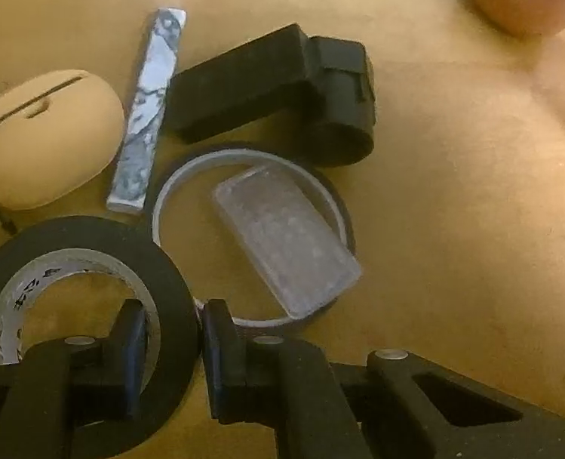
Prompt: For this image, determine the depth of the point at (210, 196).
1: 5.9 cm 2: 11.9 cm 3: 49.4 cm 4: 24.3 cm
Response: 4: 24.3 cm

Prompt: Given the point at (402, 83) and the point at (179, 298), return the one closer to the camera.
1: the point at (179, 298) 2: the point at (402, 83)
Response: 1: the point at (179, 298)

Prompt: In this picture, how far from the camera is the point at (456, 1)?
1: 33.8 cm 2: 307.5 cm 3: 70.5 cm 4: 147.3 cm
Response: 1: 33.8 cm

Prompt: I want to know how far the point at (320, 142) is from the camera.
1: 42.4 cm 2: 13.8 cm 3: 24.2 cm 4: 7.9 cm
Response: 3: 24.2 cm

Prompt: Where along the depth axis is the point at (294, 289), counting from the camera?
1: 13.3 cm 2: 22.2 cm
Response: 2: 22.2 cm

